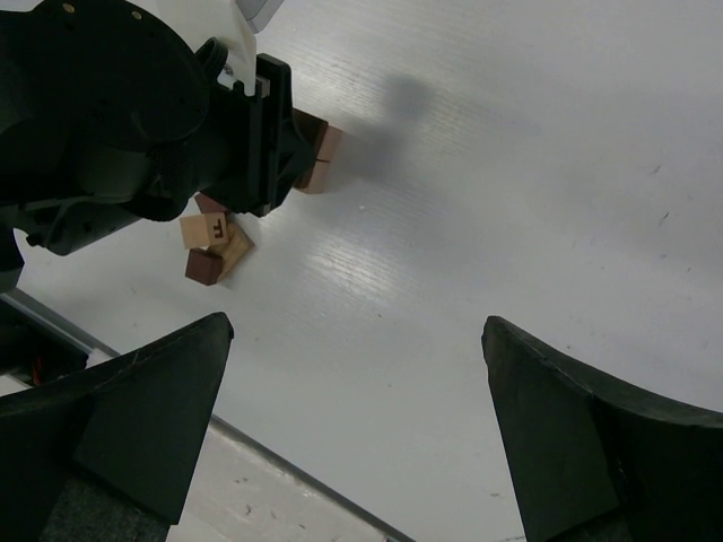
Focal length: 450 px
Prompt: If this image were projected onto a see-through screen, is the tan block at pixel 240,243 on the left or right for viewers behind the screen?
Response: right

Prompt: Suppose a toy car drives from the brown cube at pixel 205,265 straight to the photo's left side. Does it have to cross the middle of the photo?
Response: no

